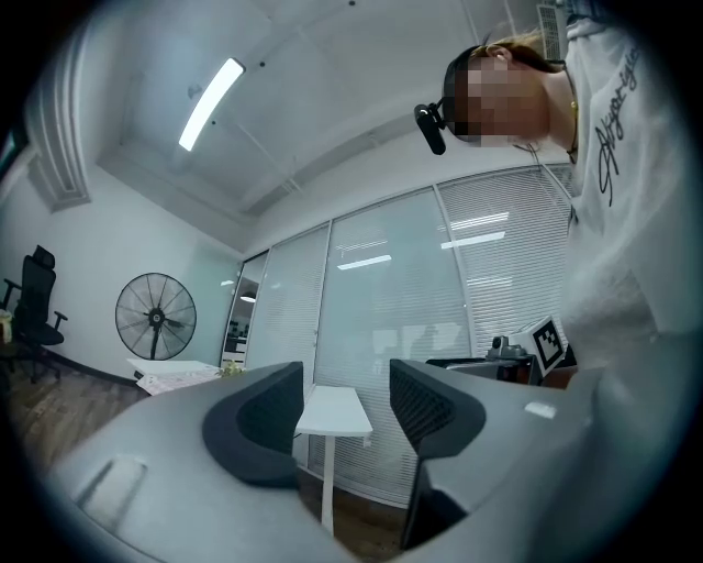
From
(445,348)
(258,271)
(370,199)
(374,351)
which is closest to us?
(445,348)

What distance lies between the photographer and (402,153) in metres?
1.652

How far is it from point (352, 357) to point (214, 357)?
2.465 m

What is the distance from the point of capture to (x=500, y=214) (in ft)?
2.968

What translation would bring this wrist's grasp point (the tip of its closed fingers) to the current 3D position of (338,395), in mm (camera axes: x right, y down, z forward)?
(-81, 588, 703)

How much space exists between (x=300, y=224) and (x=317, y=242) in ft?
1.680

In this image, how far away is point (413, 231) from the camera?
1228mm

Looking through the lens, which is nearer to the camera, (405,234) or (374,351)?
(374,351)

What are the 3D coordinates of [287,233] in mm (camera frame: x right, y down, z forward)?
(-888, -641, 2148)

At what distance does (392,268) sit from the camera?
1.204 m

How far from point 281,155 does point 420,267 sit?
250.7 centimetres

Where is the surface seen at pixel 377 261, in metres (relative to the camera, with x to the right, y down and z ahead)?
(0.201, -0.152, 1.296)

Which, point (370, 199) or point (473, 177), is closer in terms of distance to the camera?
point (473, 177)

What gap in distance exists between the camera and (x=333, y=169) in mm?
2272

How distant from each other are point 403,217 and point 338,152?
1679 mm

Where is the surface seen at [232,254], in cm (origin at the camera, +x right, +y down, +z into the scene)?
(-211.4, -45.5, 254.6)

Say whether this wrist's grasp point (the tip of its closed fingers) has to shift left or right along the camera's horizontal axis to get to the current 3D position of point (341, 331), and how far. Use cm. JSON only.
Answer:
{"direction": "left", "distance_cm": 9.1}

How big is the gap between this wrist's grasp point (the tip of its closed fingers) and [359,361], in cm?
108.1

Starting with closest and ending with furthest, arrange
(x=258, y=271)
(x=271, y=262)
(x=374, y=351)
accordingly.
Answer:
(x=374, y=351)
(x=271, y=262)
(x=258, y=271)

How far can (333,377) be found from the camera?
1.108 m

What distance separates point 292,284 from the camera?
1.723 m

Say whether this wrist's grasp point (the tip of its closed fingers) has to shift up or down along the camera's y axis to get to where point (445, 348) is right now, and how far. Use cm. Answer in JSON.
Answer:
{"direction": "down", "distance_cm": 33.7}

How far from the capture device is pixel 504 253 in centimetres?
82.4

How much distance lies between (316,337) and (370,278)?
2.109 ft

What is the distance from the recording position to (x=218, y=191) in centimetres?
240.9

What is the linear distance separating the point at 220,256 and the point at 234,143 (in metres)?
1.809

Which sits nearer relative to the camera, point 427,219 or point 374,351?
point 374,351
